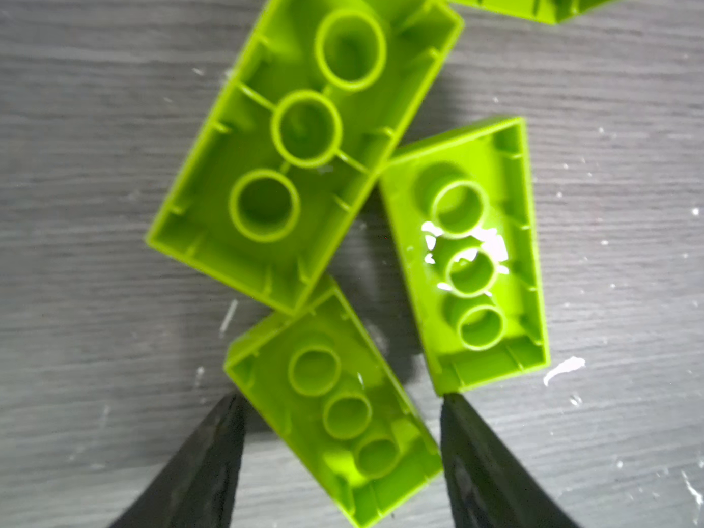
Suppose the image is mirrored top-to-bottom; is the lime green lego near (306, 367) then positioned lower in it than the green brick near (354, 36)? no
Cropping in from just one edge, from which edge, top or bottom, would the green brick near (354, 36) survive longer than the lime green lego near (306, 367)? bottom
